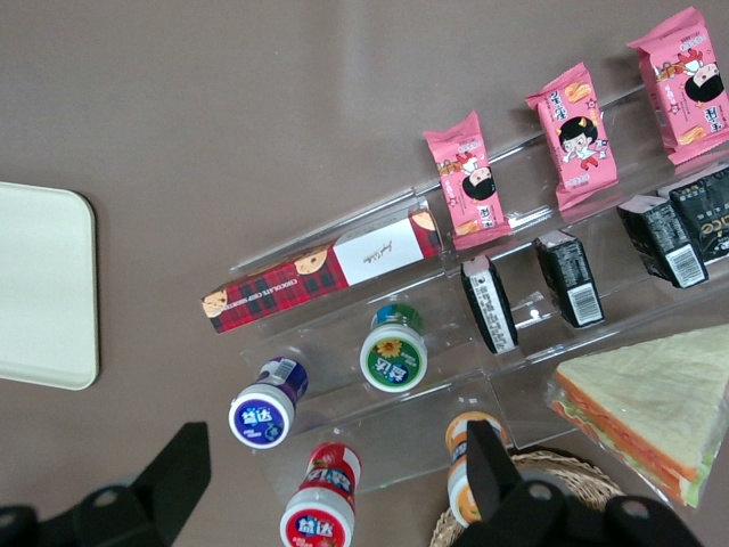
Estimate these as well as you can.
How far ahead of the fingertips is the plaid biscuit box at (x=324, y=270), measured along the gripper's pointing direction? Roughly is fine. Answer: Around 10 inches to go.
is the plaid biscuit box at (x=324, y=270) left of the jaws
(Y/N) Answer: Y
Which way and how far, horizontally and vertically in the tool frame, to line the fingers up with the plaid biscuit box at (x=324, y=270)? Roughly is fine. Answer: Shift 1 inch left and 1 inch up.
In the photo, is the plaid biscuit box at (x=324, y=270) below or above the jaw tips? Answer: The plaid biscuit box at (x=324, y=270) appears above the jaw tips in the photo.
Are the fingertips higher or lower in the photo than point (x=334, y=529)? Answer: In the photo, the fingertips appear higher than point (x=334, y=529).
